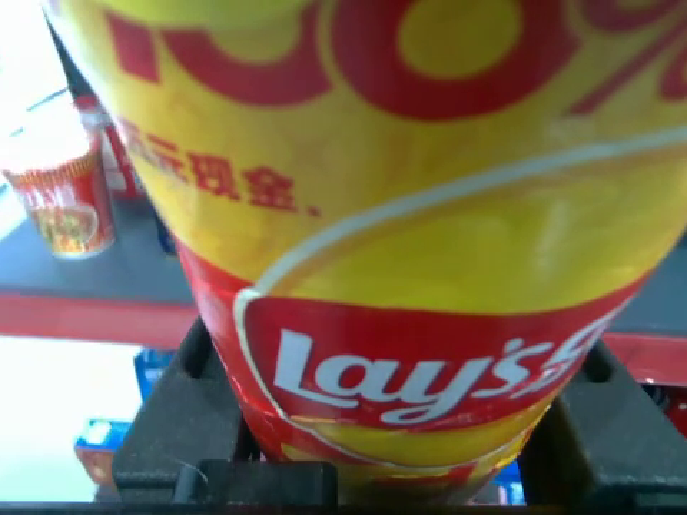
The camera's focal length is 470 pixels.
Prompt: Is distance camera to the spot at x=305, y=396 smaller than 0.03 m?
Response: nope

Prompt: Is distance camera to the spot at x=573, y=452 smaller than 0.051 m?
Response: nope

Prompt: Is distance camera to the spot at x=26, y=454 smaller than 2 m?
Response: yep

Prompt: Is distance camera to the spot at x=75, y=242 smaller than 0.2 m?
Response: nope

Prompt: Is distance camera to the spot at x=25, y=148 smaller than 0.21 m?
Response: nope

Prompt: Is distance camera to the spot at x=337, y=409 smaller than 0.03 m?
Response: nope

